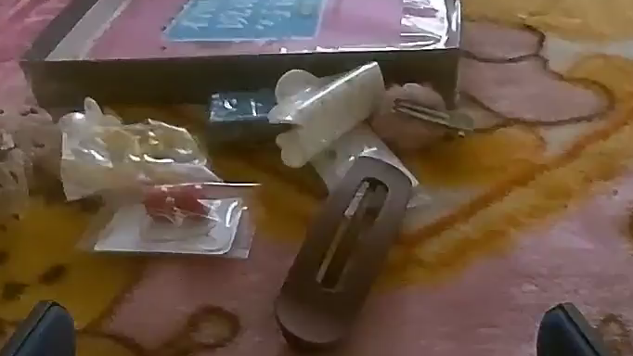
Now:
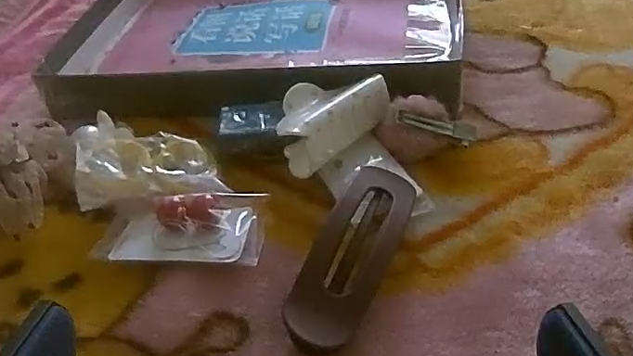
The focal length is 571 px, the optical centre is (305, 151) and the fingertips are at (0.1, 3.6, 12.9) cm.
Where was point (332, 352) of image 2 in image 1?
[325, 349]
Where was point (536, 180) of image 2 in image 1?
[534, 172]
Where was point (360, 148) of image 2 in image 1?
[354, 138]
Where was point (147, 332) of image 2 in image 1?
[133, 327]
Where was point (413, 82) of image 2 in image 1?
[409, 71]
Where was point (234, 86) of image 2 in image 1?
[225, 73]
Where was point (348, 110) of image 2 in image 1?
[342, 99]
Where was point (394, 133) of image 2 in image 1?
[389, 122]
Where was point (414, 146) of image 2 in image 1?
[410, 136]
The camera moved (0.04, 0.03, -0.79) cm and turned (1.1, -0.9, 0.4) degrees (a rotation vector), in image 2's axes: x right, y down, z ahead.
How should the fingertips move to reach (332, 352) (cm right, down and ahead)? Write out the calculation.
Same point in image 1: (325, 349)
Lens distortion: small
Corrected for the turn = (325, 349) rotated by (-1.1, 0.9, -0.4) degrees = (336, 361)
Shift in y = 361 - 352 = 9 px, too small to triangulate
Depth by eye ~ 22.5 cm
Right of the camera ~ 1.1 cm
Down from the camera ~ 8.3 cm
Offset = (right, down, depth) - fingertips = (1.1, 8.3, 22.5) - (0.1, 3.6, 12.9) = (1.0, 4.7, 9.6) cm
Between the fingers? no
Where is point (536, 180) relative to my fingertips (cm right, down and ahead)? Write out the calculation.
Same point in image 1: (534, 172)
Lens distortion: too large to triangulate
Depth by eye ~ 28.8 cm
Right of the camera ~ 12.4 cm
Down from the camera ~ 1.5 cm
Offset = (right, down, depth) - fingertips = (12.4, 1.5, 28.8) - (0.1, 3.6, 12.9) = (12.3, -2.1, 15.9) cm
Between the fingers? no
